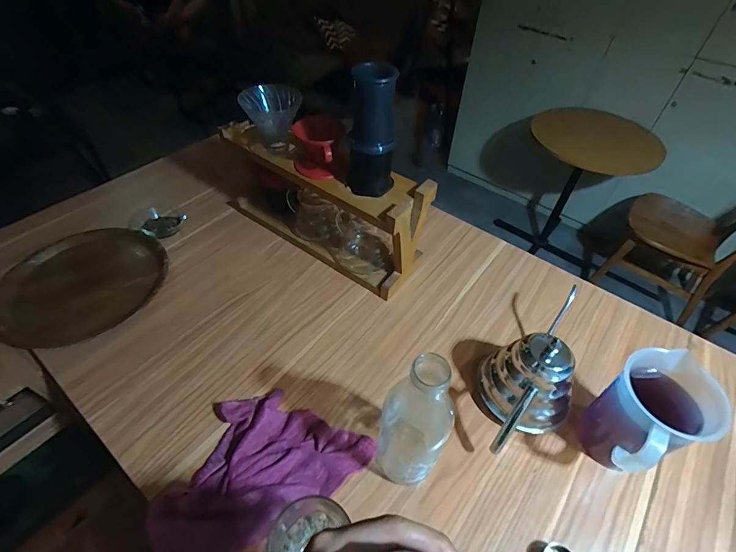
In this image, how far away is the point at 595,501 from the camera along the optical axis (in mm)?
536

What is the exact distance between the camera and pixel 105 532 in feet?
2.988

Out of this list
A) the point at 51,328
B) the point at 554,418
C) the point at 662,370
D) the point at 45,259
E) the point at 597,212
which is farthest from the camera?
the point at 597,212

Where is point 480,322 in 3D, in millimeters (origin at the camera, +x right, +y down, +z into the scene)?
(219, 90, 736)

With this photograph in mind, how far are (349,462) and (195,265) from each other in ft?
1.694

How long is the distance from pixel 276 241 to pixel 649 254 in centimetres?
248.3

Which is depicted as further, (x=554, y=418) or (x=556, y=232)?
(x=556, y=232)

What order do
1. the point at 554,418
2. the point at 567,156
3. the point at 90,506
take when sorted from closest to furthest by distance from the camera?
the point at 554,418
the point at 90,506
the point at 567,156

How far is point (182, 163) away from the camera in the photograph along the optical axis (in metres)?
1.038

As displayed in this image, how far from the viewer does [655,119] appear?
1930 mm

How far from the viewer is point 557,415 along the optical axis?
57.8 centimetres

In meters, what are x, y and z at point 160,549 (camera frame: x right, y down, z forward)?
(-0.252, 0.333, 0.463)

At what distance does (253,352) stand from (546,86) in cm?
226.7

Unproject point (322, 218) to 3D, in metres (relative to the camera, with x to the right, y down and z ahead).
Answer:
(-0.097, -0.122, 0.816)

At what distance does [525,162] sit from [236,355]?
238.8 centimetres

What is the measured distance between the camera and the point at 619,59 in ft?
6.195

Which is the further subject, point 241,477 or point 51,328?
point 51,328

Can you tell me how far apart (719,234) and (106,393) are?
8.414 feet

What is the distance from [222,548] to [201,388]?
0.235 metres

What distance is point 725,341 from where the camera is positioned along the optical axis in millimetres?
1997

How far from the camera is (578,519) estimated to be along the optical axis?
0.518 metres

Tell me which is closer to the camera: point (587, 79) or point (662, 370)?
point (662, 370)

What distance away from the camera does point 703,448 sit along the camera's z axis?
23.08 inches
